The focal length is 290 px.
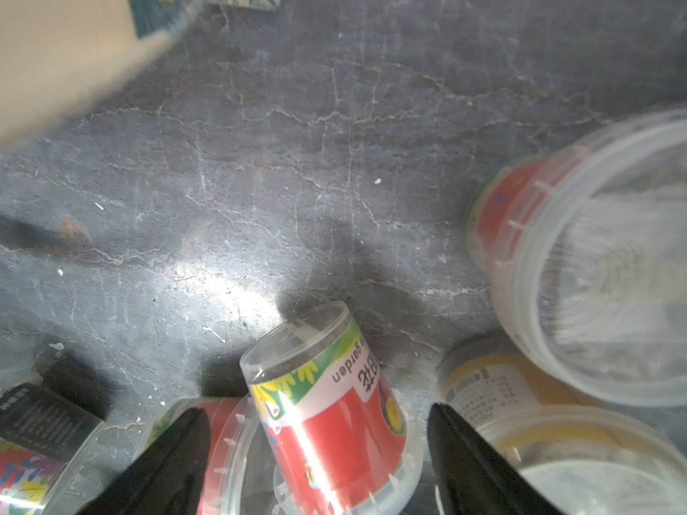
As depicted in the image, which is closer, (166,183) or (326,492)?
(326,492)

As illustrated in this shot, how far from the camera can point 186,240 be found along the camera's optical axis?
0.15m

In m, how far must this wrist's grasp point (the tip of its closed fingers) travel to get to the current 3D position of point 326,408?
0.01

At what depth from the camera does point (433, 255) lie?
144mm

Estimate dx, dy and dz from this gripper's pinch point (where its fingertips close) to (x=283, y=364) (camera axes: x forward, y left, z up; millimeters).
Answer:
(17, 16, 11)

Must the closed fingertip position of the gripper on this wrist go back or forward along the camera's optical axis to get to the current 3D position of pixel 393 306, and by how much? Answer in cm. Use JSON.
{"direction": "forward", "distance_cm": 5.8}

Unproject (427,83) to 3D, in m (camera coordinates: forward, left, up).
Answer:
(0.122, -0.034, 0.067)

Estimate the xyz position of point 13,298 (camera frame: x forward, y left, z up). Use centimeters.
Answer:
(16.7, 21.4, -2.5)

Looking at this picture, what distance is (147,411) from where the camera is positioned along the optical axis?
18.7cm

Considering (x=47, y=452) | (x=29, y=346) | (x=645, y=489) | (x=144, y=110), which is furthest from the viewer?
(x=29, y=346)

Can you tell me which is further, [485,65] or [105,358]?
[105,358]

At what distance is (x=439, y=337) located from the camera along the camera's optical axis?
0.16 metres

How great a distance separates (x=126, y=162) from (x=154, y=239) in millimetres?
39

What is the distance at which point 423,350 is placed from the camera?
0.522 ft

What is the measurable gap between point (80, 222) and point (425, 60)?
0.19 metres

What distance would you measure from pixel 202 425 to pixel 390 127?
5.03 inches

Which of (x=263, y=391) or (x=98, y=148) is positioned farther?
(x=98, y=148)

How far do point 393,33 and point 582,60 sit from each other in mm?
72

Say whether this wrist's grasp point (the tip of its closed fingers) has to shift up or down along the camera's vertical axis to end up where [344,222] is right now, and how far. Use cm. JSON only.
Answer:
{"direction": "up", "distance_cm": 6.6}

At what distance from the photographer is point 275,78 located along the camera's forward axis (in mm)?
124

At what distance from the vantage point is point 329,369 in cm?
11.1

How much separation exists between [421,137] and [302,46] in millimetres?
62

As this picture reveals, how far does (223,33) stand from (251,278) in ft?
0.35

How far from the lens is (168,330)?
0.545 feet

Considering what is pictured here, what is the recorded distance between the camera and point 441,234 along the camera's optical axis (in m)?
0.14

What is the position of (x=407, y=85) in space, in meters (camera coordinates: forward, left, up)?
(0.123, -0.026, 0.067)

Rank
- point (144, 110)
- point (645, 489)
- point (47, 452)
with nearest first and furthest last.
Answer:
1. point (645, 489)
2. point (144, 110)
3. point (47, 452)
